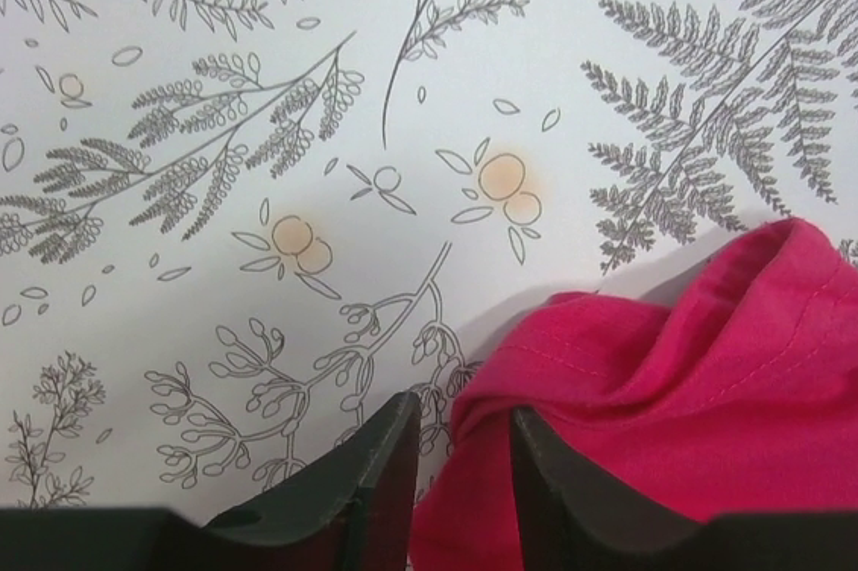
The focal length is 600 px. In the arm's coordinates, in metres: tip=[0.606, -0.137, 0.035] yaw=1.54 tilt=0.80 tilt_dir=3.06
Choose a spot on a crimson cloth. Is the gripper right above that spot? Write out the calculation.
Crimson cloth: at (796, 384)
Where the gripper would land: (458, 404)
Gap right in the image ≈ 0.088 m
Gap up in the image ≈ 0.006 m
Image right, in the arm's axes = (cos(yaw), sin(yaw)) = (cos(1.54), sin(1.54)) = (0.031, 1.000)
Image up, in the arm's axes = (-sin(yaw), cos(yaw)) = (-1.000, 0.031)
Move = gap right × image right + gap up × image up = 0.088 × (0.031, 1.000) + 0.006 × (-1.000, 0.031) = (-0.003, 0.088) m
Goal = tip + move = (0.606, -0.137) + (-0.003, 0.088) = (0.603, -0.049) m
Length of the move = √((-0.003)² + 0.088²) = 0.088 m
Lined up (within 0.02 m)? 0.088 ≥ 0.02, so no
